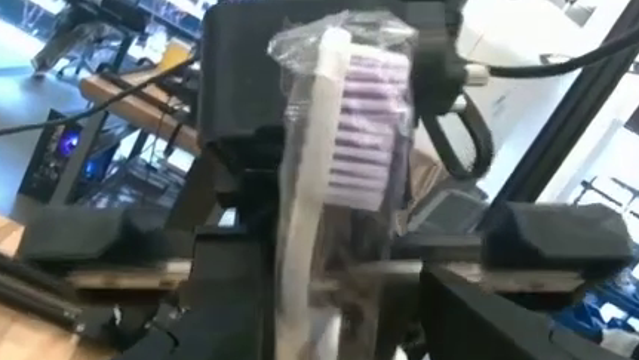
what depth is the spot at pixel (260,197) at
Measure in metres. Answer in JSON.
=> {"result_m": 0.141}
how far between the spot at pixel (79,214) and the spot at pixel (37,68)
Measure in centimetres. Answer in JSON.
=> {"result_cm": 462.9}
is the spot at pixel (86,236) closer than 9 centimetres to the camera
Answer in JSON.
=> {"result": false}
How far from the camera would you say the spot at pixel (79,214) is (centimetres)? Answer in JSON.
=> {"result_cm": 14.6}
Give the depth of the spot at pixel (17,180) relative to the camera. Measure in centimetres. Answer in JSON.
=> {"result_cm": 245.5}
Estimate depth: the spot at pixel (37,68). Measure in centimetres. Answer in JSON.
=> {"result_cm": 402.9}
